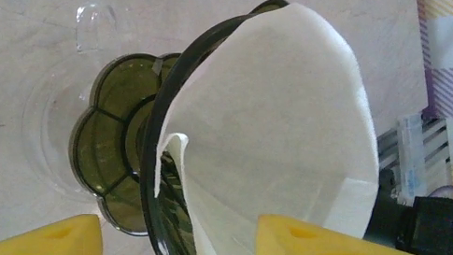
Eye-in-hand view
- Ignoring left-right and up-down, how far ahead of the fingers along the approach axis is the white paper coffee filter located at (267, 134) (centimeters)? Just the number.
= 7.1
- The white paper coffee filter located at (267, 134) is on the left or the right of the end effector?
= right
